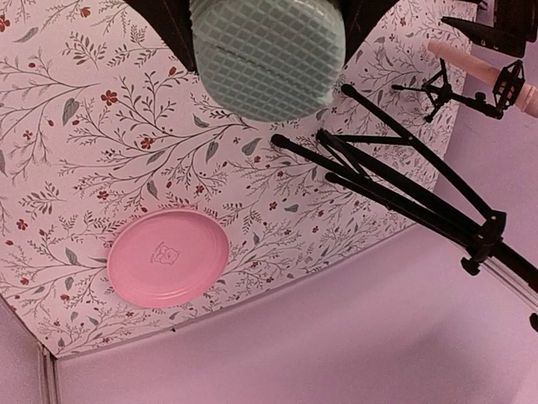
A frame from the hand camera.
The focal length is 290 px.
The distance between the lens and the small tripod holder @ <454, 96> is 46.8 centimeters.
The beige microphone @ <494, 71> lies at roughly 32.9 centimeters from the camera.
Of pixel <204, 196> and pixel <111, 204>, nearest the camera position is pixel <111, 204>.
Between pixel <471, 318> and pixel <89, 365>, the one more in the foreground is pixel <89, 365>.
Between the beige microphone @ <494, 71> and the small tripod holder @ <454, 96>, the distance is 14.0 centimeters.
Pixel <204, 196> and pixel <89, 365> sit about 44.3 centimeters from each other.
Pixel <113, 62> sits 25.9 centimeters from the camera.
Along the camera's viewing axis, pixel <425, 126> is 62.0 centimeters out.
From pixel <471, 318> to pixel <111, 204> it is 83.7 centimeters.
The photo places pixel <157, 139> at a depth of 33.6 centimeters.
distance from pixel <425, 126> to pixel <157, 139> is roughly 61.1 centimeters
